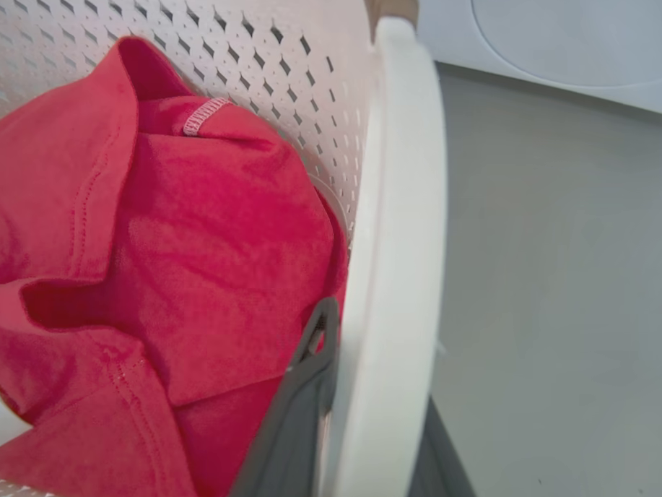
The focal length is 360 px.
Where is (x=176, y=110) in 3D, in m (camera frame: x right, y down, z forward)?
(-0.071, -0.064, 0.171)

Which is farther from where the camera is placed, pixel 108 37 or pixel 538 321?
pixel 538 321

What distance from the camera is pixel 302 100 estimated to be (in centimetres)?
16.1

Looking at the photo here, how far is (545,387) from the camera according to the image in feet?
0.650

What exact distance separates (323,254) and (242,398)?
7.2 centimetres

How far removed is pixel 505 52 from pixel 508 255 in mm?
124

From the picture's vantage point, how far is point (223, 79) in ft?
0.570

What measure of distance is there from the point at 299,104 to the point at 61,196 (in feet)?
0.358

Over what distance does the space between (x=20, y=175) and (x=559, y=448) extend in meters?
0.307

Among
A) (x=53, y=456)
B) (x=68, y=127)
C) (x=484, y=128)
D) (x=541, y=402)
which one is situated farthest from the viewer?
(x=484, y=128)

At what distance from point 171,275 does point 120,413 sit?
59 mm

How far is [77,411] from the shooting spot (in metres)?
0.141

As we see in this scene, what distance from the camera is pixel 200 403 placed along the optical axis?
146 millimetres

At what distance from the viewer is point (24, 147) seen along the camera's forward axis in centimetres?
16.0

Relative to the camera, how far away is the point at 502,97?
24.5 cm

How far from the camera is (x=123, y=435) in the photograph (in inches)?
5.40

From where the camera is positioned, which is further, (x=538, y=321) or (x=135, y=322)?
(x=538, y=321)

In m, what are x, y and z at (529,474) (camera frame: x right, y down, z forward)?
(0.115, 0.131, 0.188)

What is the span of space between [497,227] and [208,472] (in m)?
0.209

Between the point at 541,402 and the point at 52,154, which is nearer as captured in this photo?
the point at 52,154

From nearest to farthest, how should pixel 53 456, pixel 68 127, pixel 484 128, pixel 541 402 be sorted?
pixel 53 456 → pixel 68 127 → pixel 541 402 → pixel 484 128

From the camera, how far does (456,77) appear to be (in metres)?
0.252

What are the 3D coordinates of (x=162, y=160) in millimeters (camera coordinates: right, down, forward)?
(-74, -38, 162)
